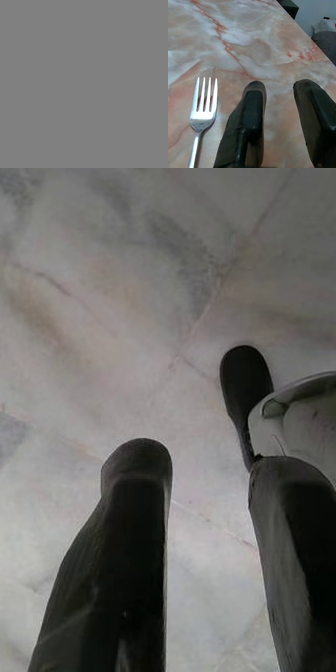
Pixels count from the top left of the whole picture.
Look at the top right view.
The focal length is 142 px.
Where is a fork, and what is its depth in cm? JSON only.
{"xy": [202, 115], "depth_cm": 13.8}
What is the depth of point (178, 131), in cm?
12.5
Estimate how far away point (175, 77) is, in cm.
16.4
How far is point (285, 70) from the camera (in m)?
0.216
